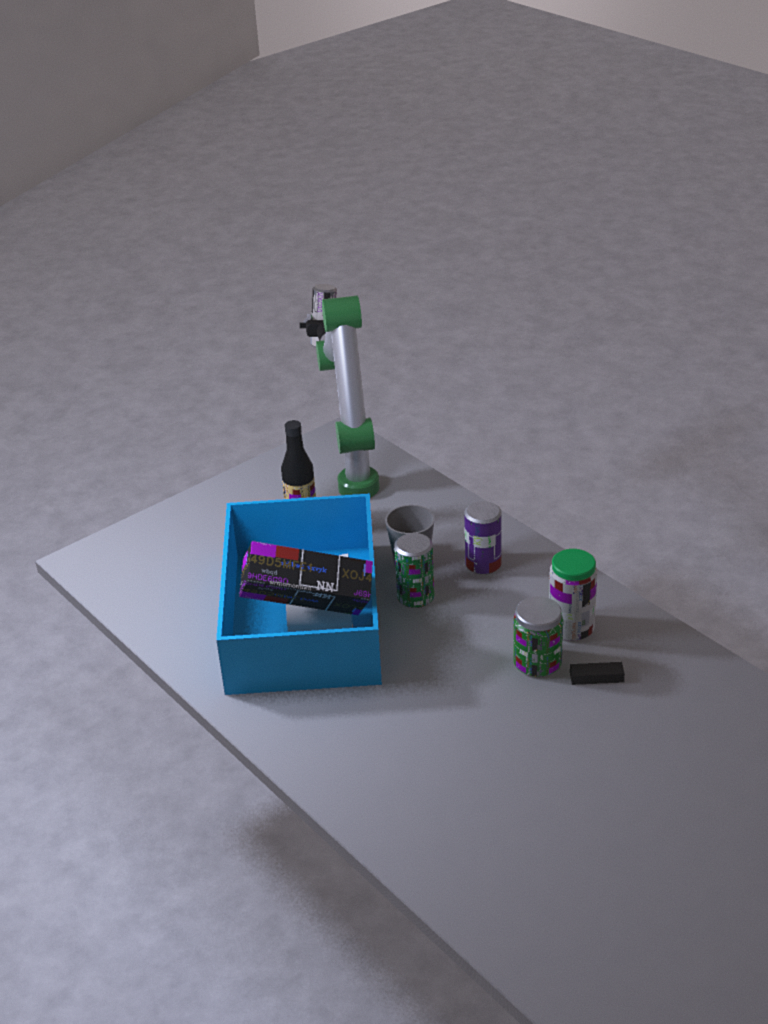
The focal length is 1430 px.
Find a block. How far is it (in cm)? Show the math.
Position in the image: (597, 673)
Edge pixels: (570, 674), (623, 672)
Apparent size = √((623 − 570)² + (674 − 672)²) = 53 px
Actual size ≈ 8.6 cm
Distance = focal length × actual size / apparent size = 1430 × 8.6 / 53 = 232.0 cm
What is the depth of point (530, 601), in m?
2.346
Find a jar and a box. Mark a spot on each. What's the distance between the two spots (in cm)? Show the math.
Jar: pixel (574, 591), depth ≈ 236.4 cm
Box: pixel (306, 578), depth ≈ 231.8 cm
Gap in the image plane ≈ 44.0 cm
Depth gap = 236.4 − 231.8 = 4.6 cm
Straight-line distance = √(gap in the image plane² + depth gap²) = √(44.0² + 4.6²) = 44.2 cm
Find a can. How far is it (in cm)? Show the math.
Position in the image: (483, 537)
Edge pixels: (483, 501), (483, 574)
Apparent size = 574 − 501 = 73 px
Actual size ≈ 13.4 cm
Distance = focal length × actual size / apparent size = 1430 × 13.4 / 73 = 262.5 cm
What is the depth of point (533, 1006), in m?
1.860
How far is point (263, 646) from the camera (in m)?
2.309
